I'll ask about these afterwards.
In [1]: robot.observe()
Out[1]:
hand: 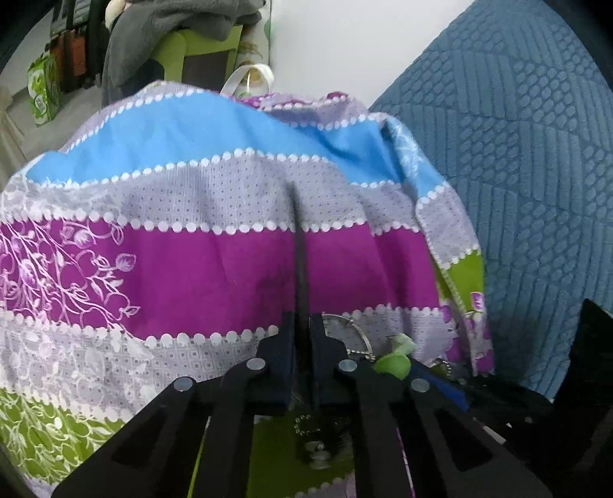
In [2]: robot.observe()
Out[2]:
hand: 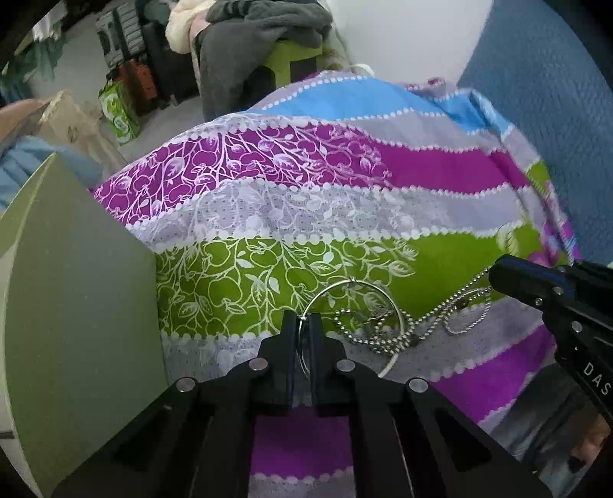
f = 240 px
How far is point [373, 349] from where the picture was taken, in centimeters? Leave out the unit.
12.7
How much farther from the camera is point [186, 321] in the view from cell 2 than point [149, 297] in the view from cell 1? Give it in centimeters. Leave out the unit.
2.6
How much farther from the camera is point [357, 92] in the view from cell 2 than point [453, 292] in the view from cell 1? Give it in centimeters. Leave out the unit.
7.3
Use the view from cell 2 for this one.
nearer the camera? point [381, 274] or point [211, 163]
point [381, 274]
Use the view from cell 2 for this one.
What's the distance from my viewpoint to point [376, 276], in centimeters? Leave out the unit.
15.0
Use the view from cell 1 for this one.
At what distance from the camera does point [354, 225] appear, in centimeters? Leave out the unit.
17.0
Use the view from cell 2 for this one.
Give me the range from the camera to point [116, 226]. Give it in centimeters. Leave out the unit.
10.2
